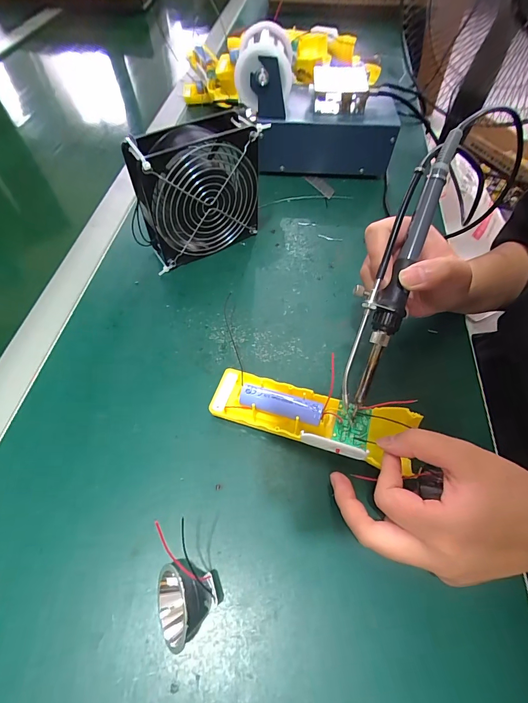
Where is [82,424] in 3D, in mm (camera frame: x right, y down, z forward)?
(-151, 61, 283)

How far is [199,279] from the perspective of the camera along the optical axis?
0.38 metres

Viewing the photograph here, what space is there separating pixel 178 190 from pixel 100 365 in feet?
0.58

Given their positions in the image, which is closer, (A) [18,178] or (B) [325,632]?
(B) [325,632]

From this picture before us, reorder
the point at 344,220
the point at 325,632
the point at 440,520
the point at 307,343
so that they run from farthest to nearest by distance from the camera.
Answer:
the point at 344,220 > the point at 307,343 > the point at 325,632 > the point at 440,520

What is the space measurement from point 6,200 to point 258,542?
39.48 inches

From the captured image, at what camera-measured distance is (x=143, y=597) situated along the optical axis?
22.5 cm

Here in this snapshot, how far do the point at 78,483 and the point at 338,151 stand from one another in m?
0.47

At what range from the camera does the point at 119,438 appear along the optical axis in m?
0.28

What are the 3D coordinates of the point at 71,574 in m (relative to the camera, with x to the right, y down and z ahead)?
(-0.131, 0.152, 0.231)

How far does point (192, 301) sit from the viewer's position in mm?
355

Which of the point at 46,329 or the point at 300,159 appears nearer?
the point at 46,329

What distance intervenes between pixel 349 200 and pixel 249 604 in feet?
1.47

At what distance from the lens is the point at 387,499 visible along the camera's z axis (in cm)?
21.2

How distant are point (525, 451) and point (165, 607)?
0.32 metres

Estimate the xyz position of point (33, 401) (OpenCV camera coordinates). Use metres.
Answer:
(-0.197, 0.043, 0.291)

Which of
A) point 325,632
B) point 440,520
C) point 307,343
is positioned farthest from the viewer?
point 307,343

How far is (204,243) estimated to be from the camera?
1.240 ft

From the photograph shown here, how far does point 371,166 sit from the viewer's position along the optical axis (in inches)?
17.89

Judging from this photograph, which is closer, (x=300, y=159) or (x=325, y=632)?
(x=325, y=632)

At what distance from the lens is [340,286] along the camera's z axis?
36.7 cm

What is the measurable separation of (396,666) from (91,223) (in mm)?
497

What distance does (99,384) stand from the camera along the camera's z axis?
0.30 meters
